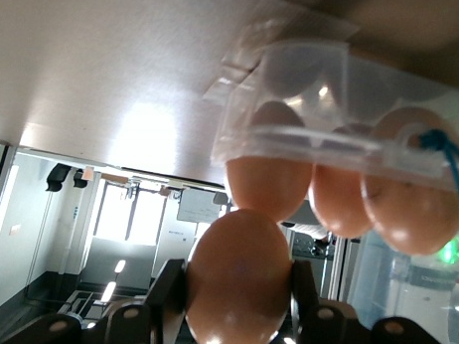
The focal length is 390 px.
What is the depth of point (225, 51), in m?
0.15
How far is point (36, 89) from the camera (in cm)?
28.8
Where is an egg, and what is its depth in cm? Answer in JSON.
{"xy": [239, 263], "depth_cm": 13.4}
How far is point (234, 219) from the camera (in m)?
0.15
